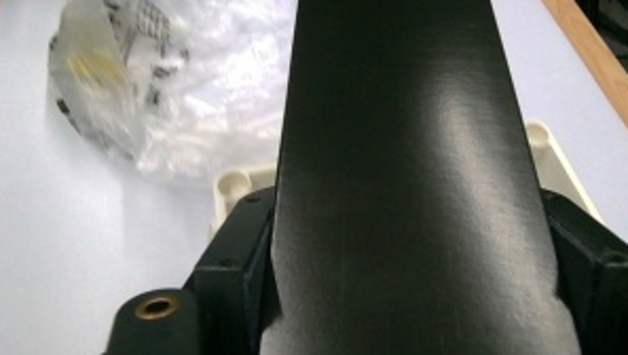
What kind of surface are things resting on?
They are on a smooth, pale tabletop with a wood-coloured edge.
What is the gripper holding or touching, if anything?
Nothing that can be clearly seen
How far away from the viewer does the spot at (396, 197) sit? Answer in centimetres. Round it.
9 cm
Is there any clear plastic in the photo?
Yes, there is some crumpled clear plastic.
